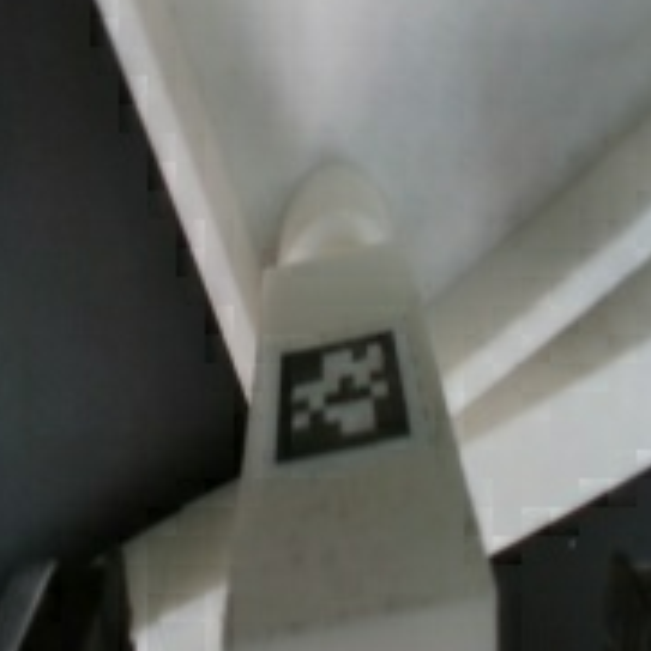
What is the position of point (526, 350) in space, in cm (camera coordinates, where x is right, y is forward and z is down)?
(4.9, 13.9, 0.3)

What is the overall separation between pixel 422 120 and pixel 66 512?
0.419ft

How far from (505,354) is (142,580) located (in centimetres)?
10.9

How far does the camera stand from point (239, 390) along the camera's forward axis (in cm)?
17.2

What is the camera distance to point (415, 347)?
0.307 ft

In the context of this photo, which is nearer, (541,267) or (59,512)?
(541,267)

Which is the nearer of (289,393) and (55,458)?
(289,393)

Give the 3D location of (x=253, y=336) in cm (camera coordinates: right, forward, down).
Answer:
(-1.7, 13.3, 0.1)

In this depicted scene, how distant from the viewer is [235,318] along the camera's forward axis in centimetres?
13.2

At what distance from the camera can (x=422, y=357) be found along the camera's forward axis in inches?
3.61

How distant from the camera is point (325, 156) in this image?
6.00 inches

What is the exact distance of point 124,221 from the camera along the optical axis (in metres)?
0.158

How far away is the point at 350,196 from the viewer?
0.142 metres

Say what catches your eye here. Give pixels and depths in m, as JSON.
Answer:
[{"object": "tagged leg", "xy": [350, 408], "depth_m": 0.086}]

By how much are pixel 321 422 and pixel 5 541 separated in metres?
0.142

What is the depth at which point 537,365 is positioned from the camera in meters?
0.147

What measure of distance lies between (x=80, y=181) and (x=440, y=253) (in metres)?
0.100

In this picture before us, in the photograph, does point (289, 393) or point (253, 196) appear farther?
point (253, 196)
